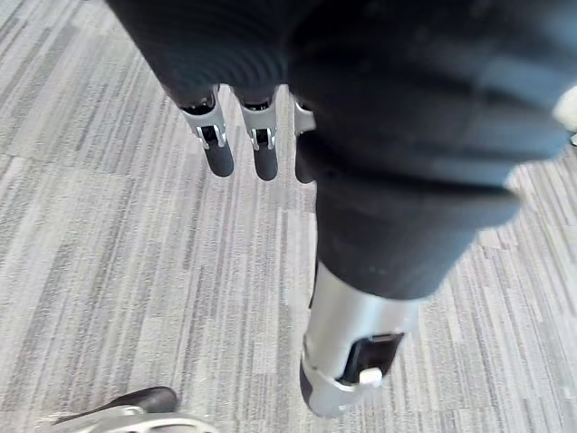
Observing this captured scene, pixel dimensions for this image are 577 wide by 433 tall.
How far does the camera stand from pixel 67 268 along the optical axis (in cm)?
51.8

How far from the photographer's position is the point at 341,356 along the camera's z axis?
0.064 meters

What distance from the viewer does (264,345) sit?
55.7cm

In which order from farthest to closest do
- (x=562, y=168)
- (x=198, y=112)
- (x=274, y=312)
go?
(x=562, y=168)
(x=274, y=312)
(x=198, y=112)

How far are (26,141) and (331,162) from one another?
80.2 centimetres

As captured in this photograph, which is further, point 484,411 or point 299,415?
point 484,411

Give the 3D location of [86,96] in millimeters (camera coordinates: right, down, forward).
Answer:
(-489, -291, 689)

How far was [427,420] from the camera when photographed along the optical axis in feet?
1.978

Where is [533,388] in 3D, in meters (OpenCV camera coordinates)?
(0.703, 0.492, 0.745)

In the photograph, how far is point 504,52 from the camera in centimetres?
3.6

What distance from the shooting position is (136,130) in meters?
0.683

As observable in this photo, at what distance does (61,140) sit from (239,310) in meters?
0.539

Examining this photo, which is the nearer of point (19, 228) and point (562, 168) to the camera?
point (19, 228)

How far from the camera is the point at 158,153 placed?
2.208 ft

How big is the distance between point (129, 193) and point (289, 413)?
1.840 ft

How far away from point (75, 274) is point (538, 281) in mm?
1358

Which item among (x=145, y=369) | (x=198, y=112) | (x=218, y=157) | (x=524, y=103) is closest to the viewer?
(x=524, y=103)

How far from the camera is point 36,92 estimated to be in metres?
0.656

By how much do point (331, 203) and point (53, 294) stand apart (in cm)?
62.9

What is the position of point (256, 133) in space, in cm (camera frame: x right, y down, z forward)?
(-1.7, -4.5, 15.0)

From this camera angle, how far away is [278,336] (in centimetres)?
57.3

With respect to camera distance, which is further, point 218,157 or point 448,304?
point 448,304

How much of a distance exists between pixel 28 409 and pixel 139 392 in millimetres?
154
